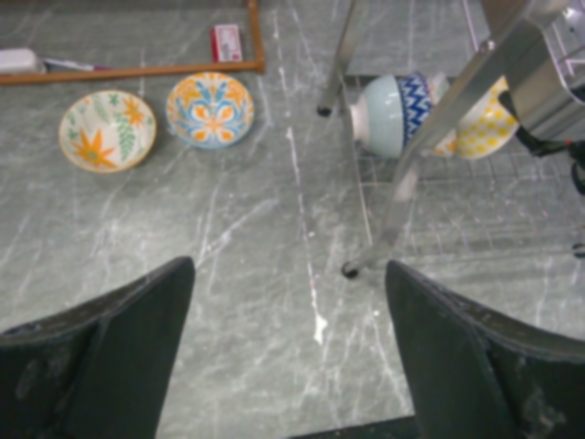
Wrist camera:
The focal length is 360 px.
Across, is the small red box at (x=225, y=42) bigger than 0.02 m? yes
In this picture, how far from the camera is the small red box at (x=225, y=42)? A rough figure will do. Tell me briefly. Roughly 0.57 m from the viewpoint.
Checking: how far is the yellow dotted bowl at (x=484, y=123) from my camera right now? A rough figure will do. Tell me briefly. I'd say 0.44 m.
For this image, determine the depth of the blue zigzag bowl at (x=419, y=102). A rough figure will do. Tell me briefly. Looks like 0.44 m.
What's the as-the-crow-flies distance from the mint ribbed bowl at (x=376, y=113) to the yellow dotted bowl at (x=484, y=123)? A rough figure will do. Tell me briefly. They're about 0.13 m apart.
